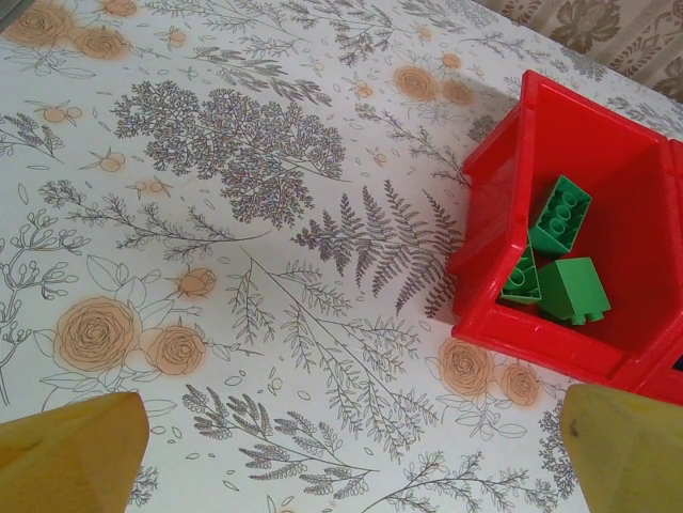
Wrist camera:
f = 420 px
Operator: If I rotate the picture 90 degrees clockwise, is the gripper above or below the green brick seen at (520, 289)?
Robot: Above
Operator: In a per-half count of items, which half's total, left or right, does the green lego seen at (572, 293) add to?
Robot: Right
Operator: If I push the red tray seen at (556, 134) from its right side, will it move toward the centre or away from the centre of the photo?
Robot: Toward the centre
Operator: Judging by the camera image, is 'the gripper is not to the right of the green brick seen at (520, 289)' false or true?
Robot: True
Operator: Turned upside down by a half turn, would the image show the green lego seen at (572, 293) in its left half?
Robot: Yes
